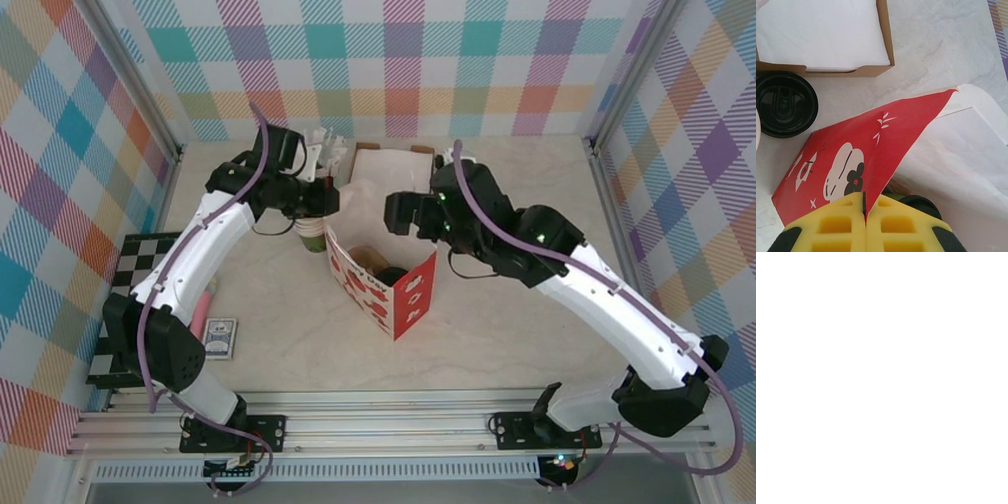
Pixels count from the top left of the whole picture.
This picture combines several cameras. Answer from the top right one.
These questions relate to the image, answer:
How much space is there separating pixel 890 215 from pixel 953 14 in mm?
586

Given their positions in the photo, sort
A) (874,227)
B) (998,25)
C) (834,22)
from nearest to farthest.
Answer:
(874,227) < (834,22) < (998,25)

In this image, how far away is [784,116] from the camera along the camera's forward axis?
275 millimetres

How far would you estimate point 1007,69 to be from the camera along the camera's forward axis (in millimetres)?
698

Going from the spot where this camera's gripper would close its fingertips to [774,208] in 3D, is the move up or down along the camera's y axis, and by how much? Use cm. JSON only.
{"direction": "down", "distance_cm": 7.9}

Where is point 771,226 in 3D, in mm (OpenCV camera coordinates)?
(-151, 138, 270)

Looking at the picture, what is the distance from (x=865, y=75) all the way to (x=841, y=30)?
3.25 inches

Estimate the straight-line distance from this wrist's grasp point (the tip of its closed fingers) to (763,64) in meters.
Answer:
0.232

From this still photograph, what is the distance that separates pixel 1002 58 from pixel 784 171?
0.735 metres

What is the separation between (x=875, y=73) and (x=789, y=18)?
0.523ft

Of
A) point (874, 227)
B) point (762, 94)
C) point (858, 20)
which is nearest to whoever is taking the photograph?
point (874, 227)

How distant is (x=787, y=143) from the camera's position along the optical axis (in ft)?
0.956

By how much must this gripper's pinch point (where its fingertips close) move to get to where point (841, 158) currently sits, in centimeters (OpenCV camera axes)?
(-2.1, -1.3, 4.6)

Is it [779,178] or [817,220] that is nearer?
[817,220]

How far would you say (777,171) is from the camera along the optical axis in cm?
28.1

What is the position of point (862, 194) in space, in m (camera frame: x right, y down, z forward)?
(-0.008, 0.029, 0.086)

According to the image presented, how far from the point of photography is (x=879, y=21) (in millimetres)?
355

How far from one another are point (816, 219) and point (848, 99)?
298 mm

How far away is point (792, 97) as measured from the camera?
0.284 metres

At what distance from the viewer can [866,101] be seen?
37.0 cm

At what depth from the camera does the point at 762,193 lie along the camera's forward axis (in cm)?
26.7

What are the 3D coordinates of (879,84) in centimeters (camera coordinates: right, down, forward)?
(-0.6, -7.9, 39.0)

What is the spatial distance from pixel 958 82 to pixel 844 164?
0.452 m

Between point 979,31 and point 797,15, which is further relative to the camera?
point 979,31

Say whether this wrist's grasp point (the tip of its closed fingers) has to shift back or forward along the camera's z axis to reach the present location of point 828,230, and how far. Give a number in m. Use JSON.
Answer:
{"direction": "back", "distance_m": 0.021}

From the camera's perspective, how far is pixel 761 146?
0.273 m

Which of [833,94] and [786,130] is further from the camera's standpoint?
[833,94]
